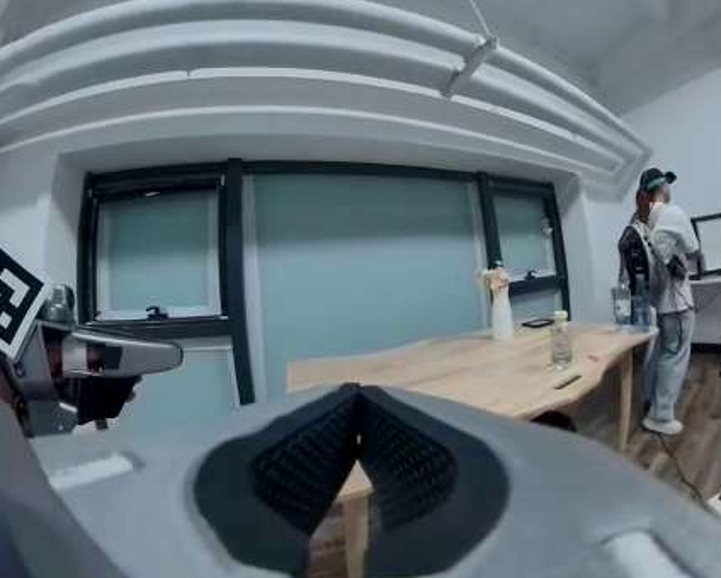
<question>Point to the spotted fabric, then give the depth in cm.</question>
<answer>I can't tell, because I don't see any spotted fabric.</answer>
<question>Check whether the camera can see a vase. Return a boolean.</question>
<answer>true</answer>
<question>More than 80 centimetres between the camera and the surface at (308, 243)? Return a boolean.</question>
<answer>true</answer>
<question>Is the bottle seen at (560, 339) less than 100 centimetres from the camera? Return a boolean.</question>
<answer>true</answer>
<question>Give a pixel on the wooden table, and its distance along the optical axis in cm.</question>
<answer>(488, 364), 84 centimetres</answer>
<question>How far away does the surface at (434, 104) sit from the point where this was shot? Answer in a sentence.</question>
<answer>The depth is 130 centimetres.</answer>
